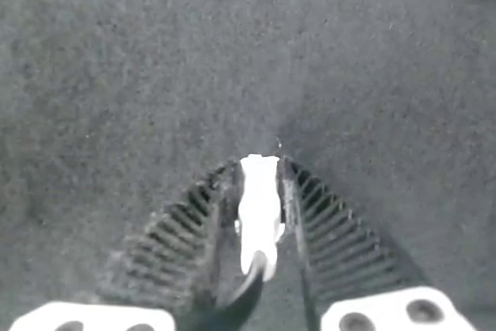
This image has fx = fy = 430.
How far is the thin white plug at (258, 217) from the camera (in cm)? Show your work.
Real size ≈ 1.1 cm
Opposite edges: (238, 216), (280, 219)
Size in pixels = sqrt((280 - 238)^2 + (219 - 216)^2) = 42 px
Depth = focal length * real size / size in pixels = 430 * 1.1 / 42 = 11.3 cm
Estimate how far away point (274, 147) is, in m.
0.138
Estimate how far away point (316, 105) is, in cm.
13.6
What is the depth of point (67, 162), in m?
0.138
